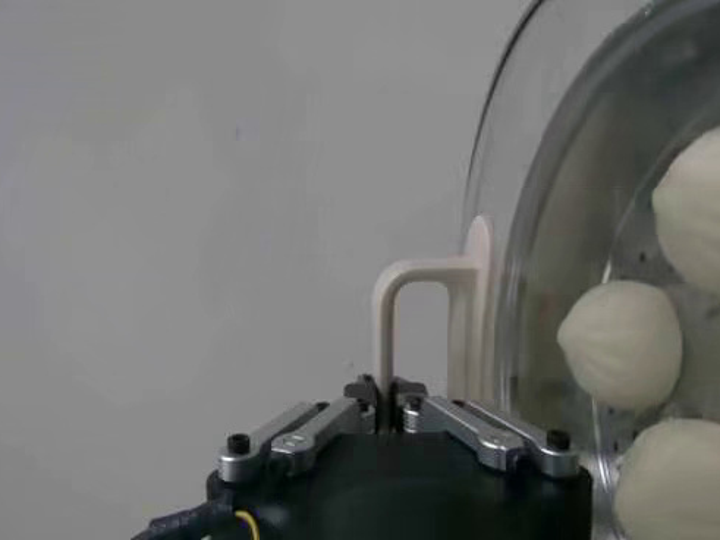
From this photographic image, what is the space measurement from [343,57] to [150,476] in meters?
0.48

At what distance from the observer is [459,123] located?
0.47m

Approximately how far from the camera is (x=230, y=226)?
0.49 meters

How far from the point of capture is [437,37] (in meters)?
0.47

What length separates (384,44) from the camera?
1.535ft

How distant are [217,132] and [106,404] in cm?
30.8

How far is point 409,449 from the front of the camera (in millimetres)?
163

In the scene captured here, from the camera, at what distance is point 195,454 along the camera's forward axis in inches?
20.05

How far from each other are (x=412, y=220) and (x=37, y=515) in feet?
1.70

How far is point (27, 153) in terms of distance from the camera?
1.600 feet

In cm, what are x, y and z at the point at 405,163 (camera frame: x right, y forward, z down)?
(4.5, 47.8, -10.5)

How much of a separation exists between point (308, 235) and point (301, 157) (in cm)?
7.7

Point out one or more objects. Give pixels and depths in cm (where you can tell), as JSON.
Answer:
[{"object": "cover", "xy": [574, 222]}, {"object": "handle", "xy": [420, 314], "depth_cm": 49.2}]

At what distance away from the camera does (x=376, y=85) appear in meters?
0.47

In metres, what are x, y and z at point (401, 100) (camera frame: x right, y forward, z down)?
(0.040, 0.473, -0.166)
